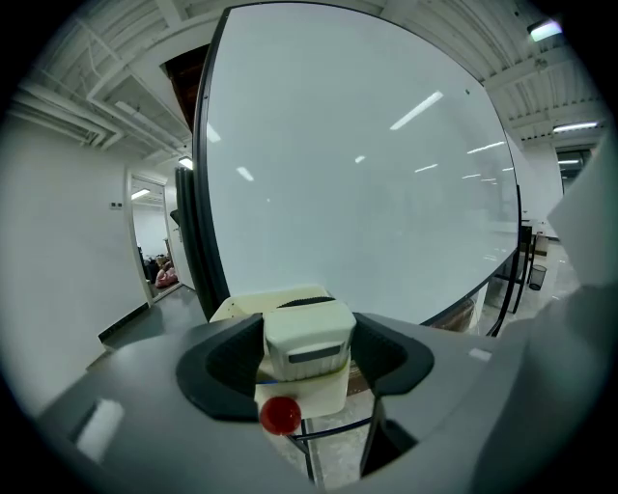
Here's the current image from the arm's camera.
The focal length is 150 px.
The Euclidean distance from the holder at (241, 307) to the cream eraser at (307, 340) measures 12.4 centimetres.
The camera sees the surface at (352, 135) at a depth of 16.4 centimetres.
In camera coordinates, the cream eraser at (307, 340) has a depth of 6.6 centimetres.
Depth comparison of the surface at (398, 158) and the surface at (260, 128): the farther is the surface at (398, 158).
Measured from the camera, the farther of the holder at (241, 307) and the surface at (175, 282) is the surface at (175, 282).
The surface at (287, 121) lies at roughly 15.0 centimetres from the camera.
